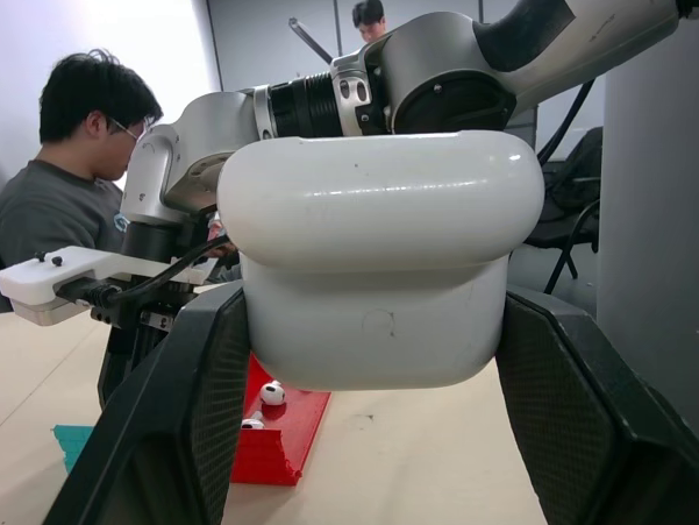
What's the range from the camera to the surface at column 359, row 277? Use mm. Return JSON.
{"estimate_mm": 82}
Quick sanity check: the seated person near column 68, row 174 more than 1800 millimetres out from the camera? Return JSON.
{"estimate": false}
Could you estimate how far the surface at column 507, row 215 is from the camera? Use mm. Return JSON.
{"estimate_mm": 74}
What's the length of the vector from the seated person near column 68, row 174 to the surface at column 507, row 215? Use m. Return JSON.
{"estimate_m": 1.026}
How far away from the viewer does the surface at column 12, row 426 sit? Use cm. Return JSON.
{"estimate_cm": 36.2}
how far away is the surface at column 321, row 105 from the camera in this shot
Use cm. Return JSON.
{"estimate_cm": 26.8}
